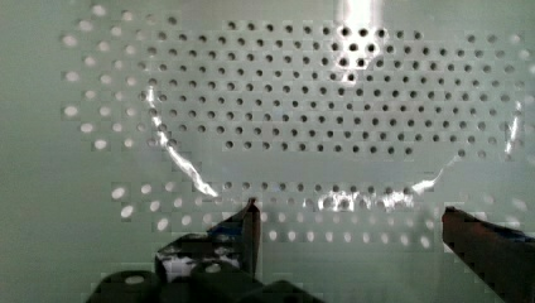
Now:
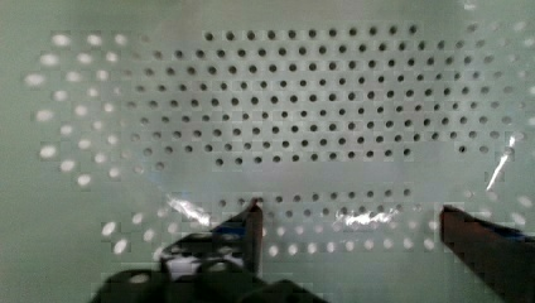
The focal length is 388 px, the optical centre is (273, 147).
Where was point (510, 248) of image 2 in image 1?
on the gripper
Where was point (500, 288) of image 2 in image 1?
on the gripper
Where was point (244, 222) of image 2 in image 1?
on the gripper
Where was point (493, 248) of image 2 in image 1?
on the gripper
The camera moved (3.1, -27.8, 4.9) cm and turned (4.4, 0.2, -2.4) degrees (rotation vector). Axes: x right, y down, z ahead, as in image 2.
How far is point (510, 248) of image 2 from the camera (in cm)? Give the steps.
In image 1: it moves with the camera, so can't triangulate
Depth by eye ≈ 12.3 cm
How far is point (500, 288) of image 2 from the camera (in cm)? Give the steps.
In image 1: it moves with the camera, so can't triangulate
Depth by eye ≈ 12.8 cm
